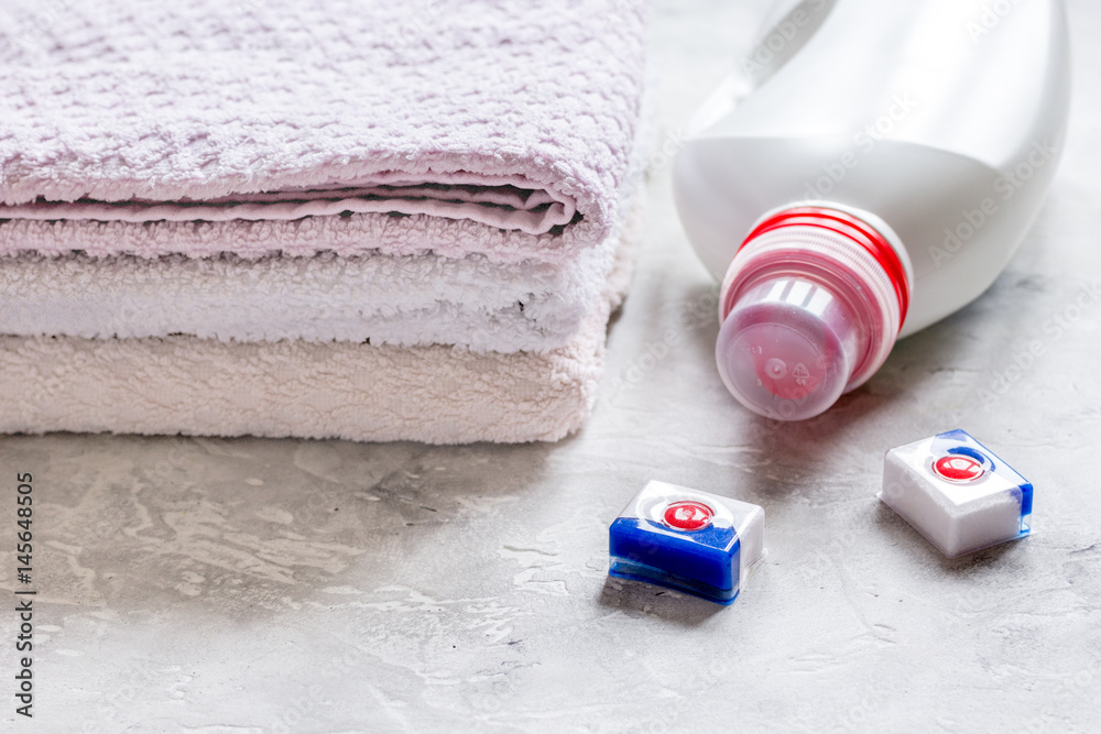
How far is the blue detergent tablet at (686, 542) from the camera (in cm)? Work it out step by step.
Edge pixels: (612, 522), (759, 559)
Physical span ~ 4.5 cm
Apparent span = sqrt((759 - 612)**2 + (559 - 522)**2) = 152 px
Focal length ~ 2530 px
Distance from the camera = focal length * physical span / apparent span = 2530 * 4.5 / 152 = 74.9 cm
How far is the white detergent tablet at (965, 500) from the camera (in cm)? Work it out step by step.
Edge pixels: (898, 446), (1011, 539)
Physical span ~ 4.4 cm
Apparent span = sqrt((1011 - 898)**2 + (539 - 446)**2) = 146 px
Distance from the camera = focal length * physical span / apparent span = 2530 * 4.4 / 146 = 76.2 cm
